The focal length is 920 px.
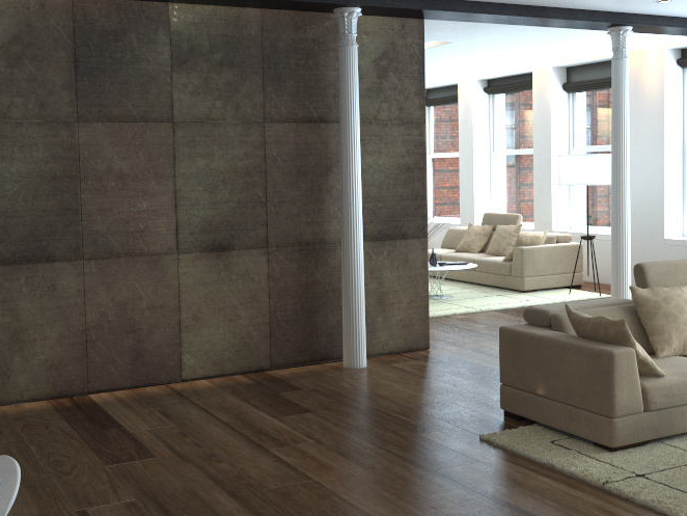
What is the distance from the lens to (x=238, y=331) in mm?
7324

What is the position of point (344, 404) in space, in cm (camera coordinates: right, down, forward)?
(0, 101, 638)

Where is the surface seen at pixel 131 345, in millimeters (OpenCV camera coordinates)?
(-1596, 654, 6921)

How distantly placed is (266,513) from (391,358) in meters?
3.58

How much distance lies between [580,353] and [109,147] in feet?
12.0

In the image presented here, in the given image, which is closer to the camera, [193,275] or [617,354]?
[617,354]

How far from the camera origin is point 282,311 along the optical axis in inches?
295

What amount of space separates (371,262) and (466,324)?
2.03 m

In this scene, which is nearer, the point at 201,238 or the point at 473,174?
the point at 201,238

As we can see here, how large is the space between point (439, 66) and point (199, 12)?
6.22m

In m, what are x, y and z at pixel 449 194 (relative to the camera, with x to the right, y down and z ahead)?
(1.84, -1.10, 15.93)

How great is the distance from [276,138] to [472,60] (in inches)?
213

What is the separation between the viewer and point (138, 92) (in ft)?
22.3

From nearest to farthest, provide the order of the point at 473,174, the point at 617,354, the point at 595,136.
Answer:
1. the point at 617,354
2. the point at 595,136
3. the point at 473,174

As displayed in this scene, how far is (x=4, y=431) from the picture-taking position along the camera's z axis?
587 centimetres

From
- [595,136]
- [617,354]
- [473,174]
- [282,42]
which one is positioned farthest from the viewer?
[473,174]

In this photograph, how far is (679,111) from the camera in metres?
11.4

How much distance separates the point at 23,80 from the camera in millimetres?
6402

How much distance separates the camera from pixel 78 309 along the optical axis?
671cm

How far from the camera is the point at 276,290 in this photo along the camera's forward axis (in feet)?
24.5

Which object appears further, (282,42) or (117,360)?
(282,42)

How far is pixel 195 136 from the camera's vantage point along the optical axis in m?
7.04

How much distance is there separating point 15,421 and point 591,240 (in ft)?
24.7
